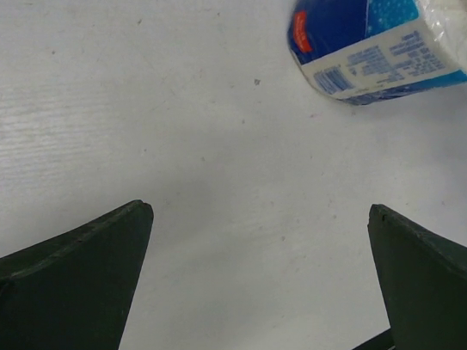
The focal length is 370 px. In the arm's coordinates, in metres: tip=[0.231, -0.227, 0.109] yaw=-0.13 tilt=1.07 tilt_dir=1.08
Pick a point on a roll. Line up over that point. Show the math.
Roll: pixel (395, 36)
Going straight down, the gripper lands at: (177, 205)
Offset right in the picture ≈ 0.094 m
Offset up in the picture ≈ 0.099 m
Picture right, in the arm's axes = (cos(yaw), sin(yaw)) = (cos(-0.13), sin(-0.13)) = (0.992, -0.130)
Picture up, in the arm's axes = (-sin(yaw), cos(yaw)) = (0.130, 0.992)
Move = offset right × picture right + offset up × picture up = 0.094 × (0.992, -0.130) + 0.099 × (0.130, 0.992) = (0.106, 0.086) m
Goal = tip + move = (0.231, -0.227) + (0.106, 0.086) = (0.337, -0.141) m
Length of the move = √(0.106² + 0.086²) = 0.136 m
Lined up already (within 0.02 m)? 0.136 ≥ 0.02, so no
